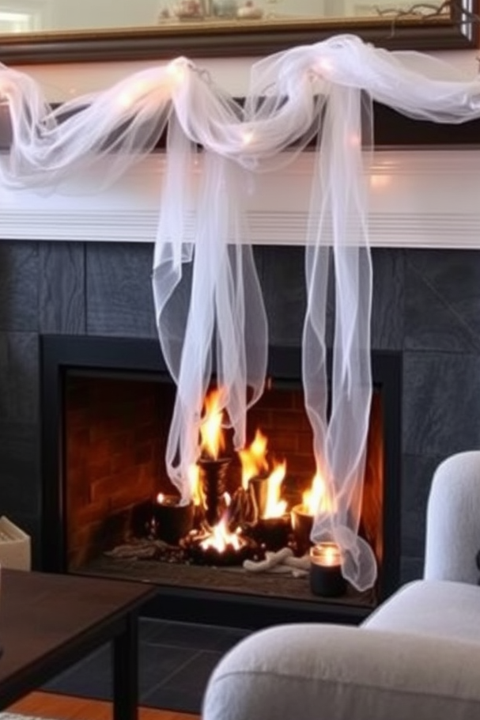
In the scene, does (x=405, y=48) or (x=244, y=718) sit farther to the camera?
(x=405, y=48)

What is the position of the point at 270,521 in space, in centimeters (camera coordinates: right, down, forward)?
(8, 44, 365)

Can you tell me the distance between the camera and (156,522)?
3.82 m

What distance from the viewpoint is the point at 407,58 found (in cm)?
301

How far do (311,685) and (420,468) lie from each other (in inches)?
73.0

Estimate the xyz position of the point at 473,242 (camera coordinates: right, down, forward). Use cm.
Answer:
(53, -27, 301)

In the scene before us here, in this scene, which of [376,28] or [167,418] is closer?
[376,28]

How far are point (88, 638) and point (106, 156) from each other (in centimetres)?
126

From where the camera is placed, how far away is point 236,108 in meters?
3.00

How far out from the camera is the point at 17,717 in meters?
2.85

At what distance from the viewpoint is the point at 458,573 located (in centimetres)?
236

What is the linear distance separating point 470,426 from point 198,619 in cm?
88

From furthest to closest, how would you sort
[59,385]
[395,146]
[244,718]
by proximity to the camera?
[59,385]
[395,146]
[244,718]

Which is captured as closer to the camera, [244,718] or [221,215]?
[244,718]

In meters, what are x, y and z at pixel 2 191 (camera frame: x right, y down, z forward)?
(-0.61, -0.43, 3.38)

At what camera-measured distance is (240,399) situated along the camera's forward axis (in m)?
3.10

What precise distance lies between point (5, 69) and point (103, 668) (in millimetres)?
1462

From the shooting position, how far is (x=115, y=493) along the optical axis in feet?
12.5

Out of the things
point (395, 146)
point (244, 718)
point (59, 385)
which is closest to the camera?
point (244, 718)

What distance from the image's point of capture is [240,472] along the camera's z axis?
3686mm

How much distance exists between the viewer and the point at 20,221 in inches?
133

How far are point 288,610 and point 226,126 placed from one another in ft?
4.00

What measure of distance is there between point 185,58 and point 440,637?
6.71 ft
